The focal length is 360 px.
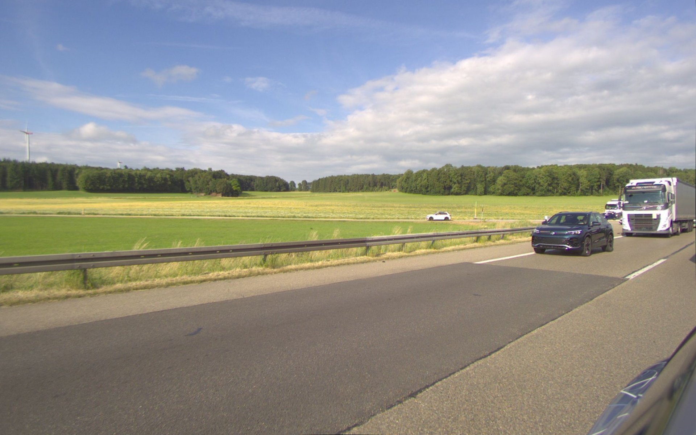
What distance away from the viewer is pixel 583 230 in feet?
42.7

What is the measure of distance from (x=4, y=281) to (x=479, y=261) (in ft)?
42.1

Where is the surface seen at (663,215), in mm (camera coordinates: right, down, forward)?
(20459, 146, 23026)

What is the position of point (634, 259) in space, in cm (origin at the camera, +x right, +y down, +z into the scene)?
(965, 146, 1193)

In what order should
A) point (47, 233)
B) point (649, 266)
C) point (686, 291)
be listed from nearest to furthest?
point (686, 291) < point (649, 266) < point (47, 233)

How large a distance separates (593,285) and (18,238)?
4675cm

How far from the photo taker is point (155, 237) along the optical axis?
37.3m

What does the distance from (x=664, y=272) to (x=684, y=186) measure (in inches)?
921

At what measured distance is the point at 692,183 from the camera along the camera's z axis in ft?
94.1

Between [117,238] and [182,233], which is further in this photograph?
[182,233]

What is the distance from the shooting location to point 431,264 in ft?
36.0

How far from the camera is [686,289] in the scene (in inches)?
282

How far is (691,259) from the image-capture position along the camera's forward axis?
11.9 meters

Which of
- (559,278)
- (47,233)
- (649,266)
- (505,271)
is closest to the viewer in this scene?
(559,278)

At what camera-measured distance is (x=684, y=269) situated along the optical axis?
382 inches

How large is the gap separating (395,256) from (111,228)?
50.6 meters

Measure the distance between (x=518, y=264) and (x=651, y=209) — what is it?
768 inches

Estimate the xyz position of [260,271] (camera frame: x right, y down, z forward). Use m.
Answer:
(-2.10, 1.43, 9.16)

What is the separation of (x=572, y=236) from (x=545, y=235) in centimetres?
93

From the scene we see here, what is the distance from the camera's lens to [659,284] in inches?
299

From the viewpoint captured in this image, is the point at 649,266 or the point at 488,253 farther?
the point at 488,253

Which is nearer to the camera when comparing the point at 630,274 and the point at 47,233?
the point at 630,274

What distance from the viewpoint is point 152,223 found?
205ft
